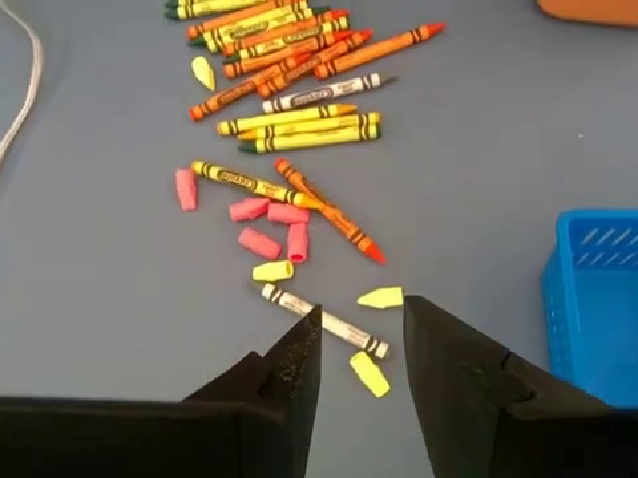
**Question:** Is the gap between the camera and the point at (314, 268) smaller than 40 cm? Return a boolean.
**Answer:** true

**Question:** depth of the point at (425, 412)
In centimeters, please.
**Answer:** 9 cm

**Question:** Let me know the depth of the point at (165, 114). In centimeters, please.
**Answer:** 30 cm

